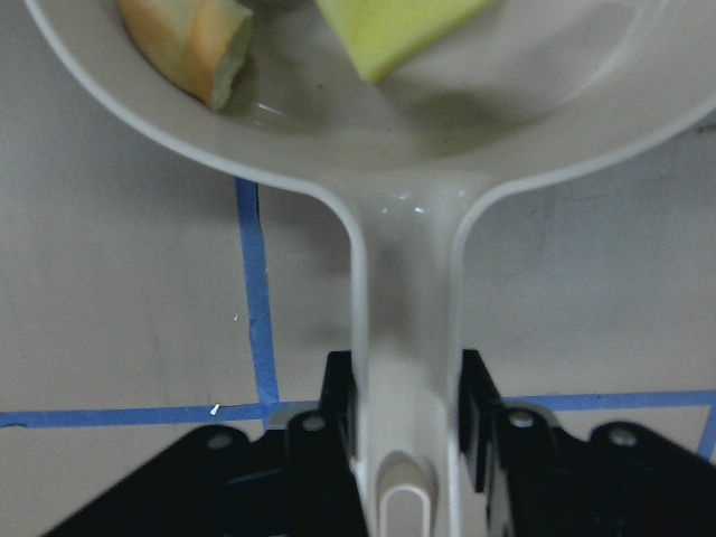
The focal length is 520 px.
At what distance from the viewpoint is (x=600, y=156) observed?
13.9 cm

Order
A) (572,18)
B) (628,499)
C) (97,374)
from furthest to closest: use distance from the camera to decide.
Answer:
(97,374), (572,18), (628,499)

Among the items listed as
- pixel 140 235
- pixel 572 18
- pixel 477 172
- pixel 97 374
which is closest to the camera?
pixel 477 172

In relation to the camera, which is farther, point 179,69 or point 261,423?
point 261,423

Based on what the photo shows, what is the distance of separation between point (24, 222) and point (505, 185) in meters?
0.197

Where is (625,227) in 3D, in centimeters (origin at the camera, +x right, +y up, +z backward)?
(11.6, 1.7, -23.3)

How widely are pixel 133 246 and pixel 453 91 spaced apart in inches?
5.81

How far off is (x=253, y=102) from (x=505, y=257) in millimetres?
126

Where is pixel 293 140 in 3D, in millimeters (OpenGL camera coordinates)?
(-26, 45, -188)

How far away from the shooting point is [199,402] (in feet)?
0.841

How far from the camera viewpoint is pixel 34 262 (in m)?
0.226

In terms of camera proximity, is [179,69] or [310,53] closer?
[179,69]

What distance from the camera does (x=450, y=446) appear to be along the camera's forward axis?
5.85 inches

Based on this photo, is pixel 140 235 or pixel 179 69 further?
pixel 140 235

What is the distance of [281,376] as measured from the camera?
0.831 ft

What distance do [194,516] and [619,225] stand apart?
0.694 ft

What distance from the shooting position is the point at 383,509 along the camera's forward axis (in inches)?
6.00

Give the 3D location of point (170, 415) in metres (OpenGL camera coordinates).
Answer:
(-0.097, -0.074, -0.258)

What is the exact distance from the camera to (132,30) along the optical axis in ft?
0.544

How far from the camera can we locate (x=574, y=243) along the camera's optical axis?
23.5 centimetres

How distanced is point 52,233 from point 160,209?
4.8 centimetres

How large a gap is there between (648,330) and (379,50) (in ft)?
0.621

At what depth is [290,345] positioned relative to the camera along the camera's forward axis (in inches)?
9.74
